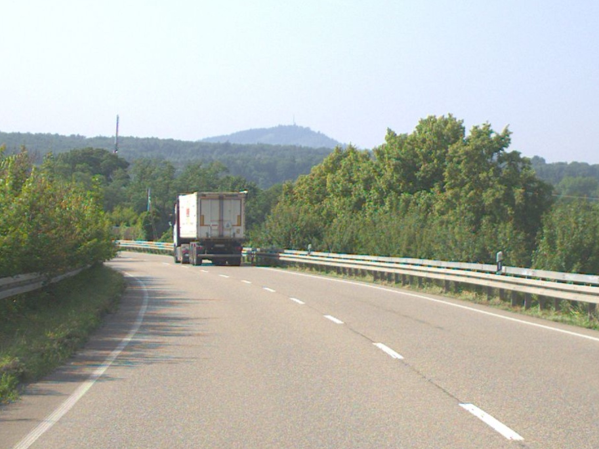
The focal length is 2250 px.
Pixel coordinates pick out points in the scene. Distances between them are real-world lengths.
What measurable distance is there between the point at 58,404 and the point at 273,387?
10.3ft

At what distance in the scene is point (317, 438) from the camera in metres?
17.0

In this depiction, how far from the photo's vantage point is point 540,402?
68.1ft

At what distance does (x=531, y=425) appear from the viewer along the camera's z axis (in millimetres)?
18129

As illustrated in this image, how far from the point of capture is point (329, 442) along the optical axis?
655 inches

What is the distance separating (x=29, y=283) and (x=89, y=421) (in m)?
14.7

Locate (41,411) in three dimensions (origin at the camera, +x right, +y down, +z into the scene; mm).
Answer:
(-2211, 1602, 19284)

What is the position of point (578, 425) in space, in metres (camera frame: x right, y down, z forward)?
(2.28, 1.63, 18.33)

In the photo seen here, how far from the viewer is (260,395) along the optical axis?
70.7 feet

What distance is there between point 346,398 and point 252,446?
16.2 feet

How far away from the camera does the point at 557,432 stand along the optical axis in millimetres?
17596

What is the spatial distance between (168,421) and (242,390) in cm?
377

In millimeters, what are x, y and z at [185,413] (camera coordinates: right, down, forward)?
(-977, 1621, 19364)

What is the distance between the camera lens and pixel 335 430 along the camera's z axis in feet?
58.2

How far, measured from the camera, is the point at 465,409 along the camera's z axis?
64.9 feet

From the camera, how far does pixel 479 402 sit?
2068 centimetres

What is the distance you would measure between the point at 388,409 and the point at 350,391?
257 centimetres
